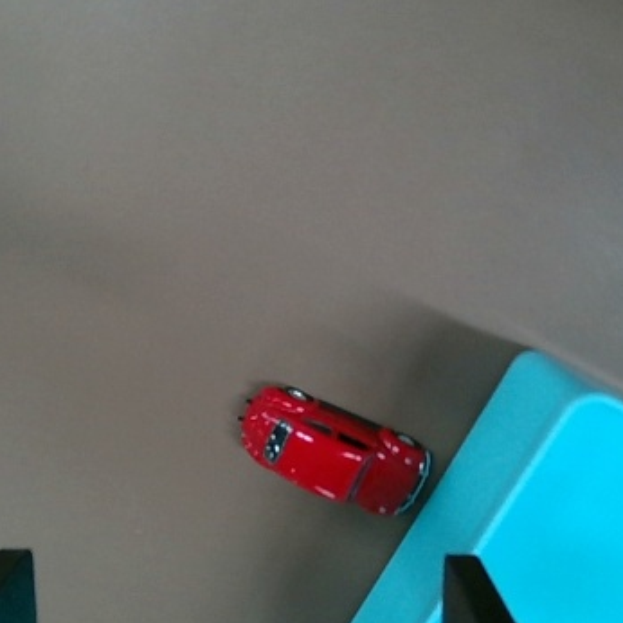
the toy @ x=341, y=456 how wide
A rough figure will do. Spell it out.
four centimetres

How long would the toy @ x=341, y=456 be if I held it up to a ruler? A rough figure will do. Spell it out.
ten centimetres

